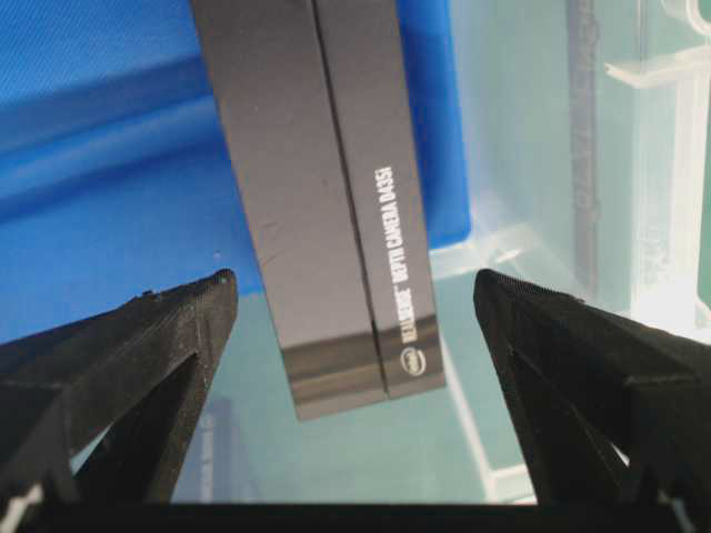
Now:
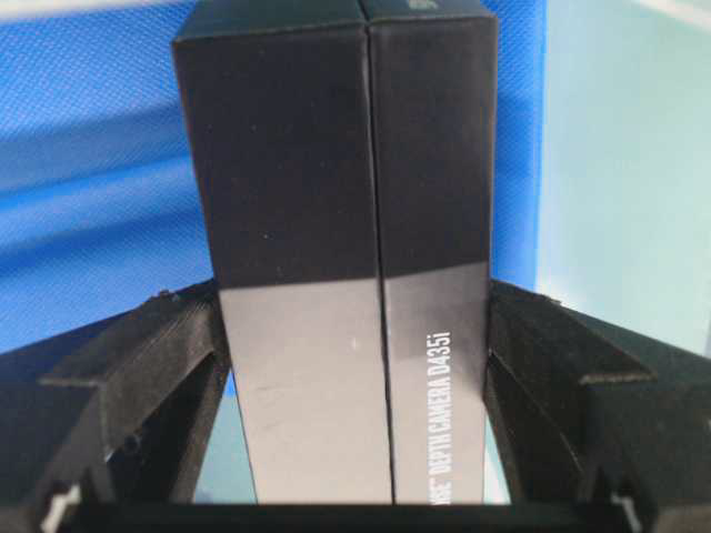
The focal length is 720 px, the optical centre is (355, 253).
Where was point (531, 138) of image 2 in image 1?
[445, 65]
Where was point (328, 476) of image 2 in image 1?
[295, 294]
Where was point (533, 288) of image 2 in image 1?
[463, 187]
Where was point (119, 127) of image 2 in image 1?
[132, 81]
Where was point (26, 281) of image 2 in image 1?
[68, 210]
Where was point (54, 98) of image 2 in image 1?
[83, 62]
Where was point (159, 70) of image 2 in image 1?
[159, 34]
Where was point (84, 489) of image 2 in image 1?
on the gripper
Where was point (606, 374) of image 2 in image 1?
on the gripper
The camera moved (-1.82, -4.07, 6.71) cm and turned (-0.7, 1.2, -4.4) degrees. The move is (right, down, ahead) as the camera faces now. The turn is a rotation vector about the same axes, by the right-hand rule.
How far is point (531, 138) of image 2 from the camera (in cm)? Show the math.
In image 1: (445, 65)
Lens distortion: small
With the camera's turn undone = (445, 65) rotated by (0.7, -1.2, 4.4) degrees = (444, 63)
Parallax in x = 444 - 531 = -87 px
Pixels from centre = 444 - 355 = 89 px
Depth = (focal length * move right - pixels from centre * move ahead) / parallax = (720 * (-1.82) - 89 * 6.71) / (-87) = (-1310.4 - 597.19) / (-87) = -1907.59 / (-87) = 21.9 cm
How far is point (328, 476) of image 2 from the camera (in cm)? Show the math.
In image 1: (295, 294)
Lens distortion: small
With the camera's turn undone = (295, 294) rotated by (0.7, -1.2, 4.4) degrees = (277, 280)
Parallax in y = 280 - 476 = -196 px
Pixels from centre = 280 - 253 = 27 px
Depth = (focal length * move down - pixels from centre * move ahead) / parallax = (720 * (-4.07) - 27 * 6.71) / (-196) = (-2930.4 - 181.17) / (-196) = -3111.57 / (-196) = 15.9 cm
